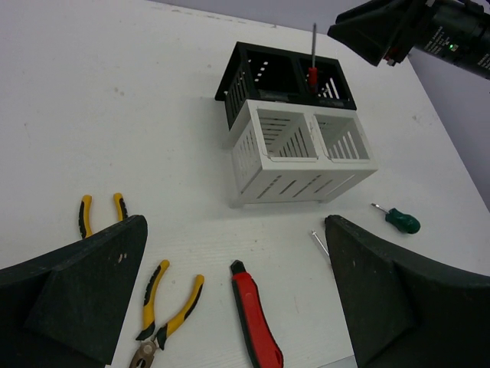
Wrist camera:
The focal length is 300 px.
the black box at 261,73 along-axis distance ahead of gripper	36.7 centimetres.
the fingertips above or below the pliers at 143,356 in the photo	Above.
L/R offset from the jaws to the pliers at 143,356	Left: 11.2 centimetres.
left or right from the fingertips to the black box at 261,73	Right.
